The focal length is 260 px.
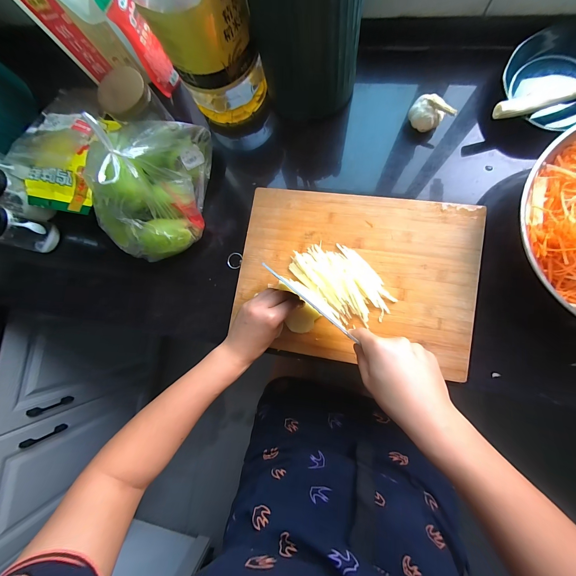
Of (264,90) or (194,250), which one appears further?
(194,250)

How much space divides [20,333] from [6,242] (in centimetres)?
25.7

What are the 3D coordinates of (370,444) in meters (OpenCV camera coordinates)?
(0.156, 0.295, 0.488)

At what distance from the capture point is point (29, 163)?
498mm

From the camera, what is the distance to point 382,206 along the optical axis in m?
0.427

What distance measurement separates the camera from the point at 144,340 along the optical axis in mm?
969

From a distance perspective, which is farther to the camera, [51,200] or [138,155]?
[51,200]

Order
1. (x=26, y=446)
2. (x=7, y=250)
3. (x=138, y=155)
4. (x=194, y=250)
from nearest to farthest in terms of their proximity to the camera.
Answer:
1. (x=138, y=155)
2. (x=7, y=250)
3. (x=26, y=446)
4. (x=194, y=250)

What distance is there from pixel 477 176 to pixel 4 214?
2.624 feet

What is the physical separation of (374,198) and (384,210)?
0.091 feet

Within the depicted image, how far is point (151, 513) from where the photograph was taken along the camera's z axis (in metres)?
1.104

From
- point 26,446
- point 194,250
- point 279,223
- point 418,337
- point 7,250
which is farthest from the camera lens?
point 194,250

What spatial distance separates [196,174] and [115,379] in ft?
2.529

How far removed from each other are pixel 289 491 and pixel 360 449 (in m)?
0.161

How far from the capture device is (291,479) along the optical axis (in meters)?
0.402

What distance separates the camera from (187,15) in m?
0.329

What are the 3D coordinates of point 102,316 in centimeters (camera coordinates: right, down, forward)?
(-58.9, 9.2, 82.5)

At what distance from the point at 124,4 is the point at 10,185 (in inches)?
13.95

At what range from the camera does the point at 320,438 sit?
1.623 ft

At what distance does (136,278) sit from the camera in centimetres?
93.7

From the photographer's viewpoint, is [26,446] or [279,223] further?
[26,446]

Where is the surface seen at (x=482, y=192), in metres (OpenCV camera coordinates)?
(0.339, -0.166, 0.452)

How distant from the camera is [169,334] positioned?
107.6 cm
